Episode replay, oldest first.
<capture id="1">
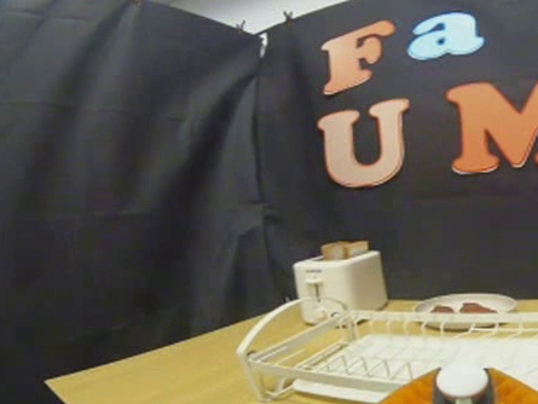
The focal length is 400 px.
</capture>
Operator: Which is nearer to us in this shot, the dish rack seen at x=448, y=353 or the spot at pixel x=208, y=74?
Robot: the dish rack seen at x=448, y=353
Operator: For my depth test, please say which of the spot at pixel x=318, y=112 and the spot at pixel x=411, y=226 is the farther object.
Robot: the spot at pixel x=318, y=112
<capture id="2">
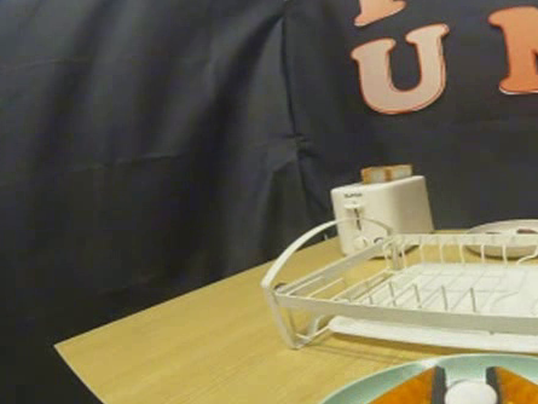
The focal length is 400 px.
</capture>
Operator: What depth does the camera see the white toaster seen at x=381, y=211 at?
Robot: 62.7 cm
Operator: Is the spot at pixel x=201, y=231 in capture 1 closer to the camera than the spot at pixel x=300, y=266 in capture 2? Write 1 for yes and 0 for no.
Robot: 0
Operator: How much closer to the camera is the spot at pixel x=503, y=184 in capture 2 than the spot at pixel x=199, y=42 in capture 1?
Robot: 49.8 cm
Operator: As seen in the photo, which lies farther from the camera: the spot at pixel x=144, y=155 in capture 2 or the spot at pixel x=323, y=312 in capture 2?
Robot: the spot at pixel x=144, y=155 in capture 2
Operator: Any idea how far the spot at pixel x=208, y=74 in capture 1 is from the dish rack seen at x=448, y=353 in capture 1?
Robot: 114.2 cm
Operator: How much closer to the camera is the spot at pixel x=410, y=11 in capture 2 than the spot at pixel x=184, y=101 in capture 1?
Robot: 28.4 cm
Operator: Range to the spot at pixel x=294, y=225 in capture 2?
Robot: 111.5 cm
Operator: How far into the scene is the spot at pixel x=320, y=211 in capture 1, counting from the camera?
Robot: 112.5 cm
